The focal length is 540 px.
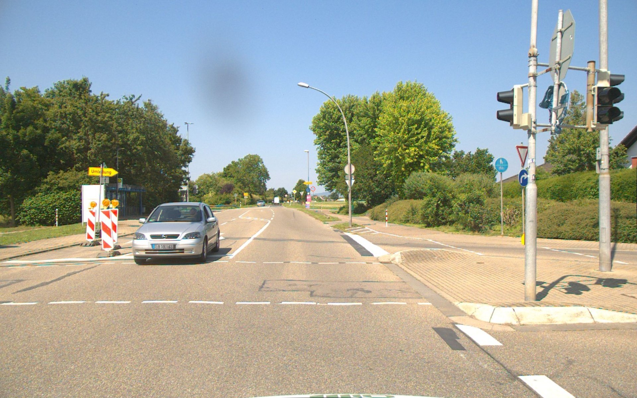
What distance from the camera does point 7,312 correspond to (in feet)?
23.6

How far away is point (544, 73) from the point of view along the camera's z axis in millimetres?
7809

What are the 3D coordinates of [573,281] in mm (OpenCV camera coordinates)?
(4688, 1529, 10049)

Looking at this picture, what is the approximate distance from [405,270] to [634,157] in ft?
93.1

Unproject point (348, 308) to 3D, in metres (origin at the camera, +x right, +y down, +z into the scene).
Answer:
(0.36, 1.52, 7.59)

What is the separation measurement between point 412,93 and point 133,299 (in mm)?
51159

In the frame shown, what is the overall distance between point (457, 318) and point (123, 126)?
47254 millimetres

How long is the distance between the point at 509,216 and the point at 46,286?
2210cm

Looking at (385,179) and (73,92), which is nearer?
(73,92)

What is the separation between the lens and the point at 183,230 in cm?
1260

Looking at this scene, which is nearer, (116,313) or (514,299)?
(116,313)

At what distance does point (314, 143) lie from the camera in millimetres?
71730

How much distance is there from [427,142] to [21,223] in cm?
3606

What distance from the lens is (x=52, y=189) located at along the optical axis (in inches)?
1489

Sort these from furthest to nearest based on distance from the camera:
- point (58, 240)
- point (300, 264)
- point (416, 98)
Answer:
point (416, 98) → point (58, 240) → point (300, 264)

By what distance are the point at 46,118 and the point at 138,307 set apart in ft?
128

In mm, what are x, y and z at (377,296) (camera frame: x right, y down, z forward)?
(857, 1534, 8532)

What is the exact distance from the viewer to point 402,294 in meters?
8.72

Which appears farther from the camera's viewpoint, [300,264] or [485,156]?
[485,156]

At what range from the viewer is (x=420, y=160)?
53.3m

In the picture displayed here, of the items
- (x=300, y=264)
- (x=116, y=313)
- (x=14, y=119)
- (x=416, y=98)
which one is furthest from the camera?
(x=416, y=98)

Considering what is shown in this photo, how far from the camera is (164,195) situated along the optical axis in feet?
224

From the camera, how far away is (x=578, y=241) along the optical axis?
18326 mm
